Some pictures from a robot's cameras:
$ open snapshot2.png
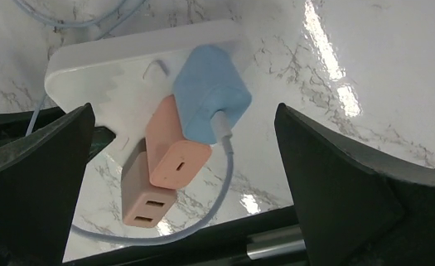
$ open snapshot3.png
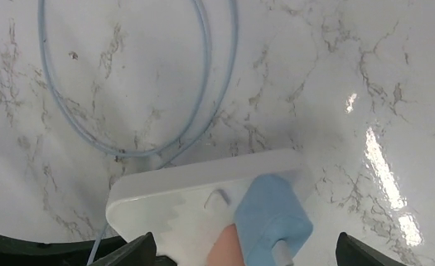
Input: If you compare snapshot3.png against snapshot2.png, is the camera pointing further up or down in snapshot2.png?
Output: down
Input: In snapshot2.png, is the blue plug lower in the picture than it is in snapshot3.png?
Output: no
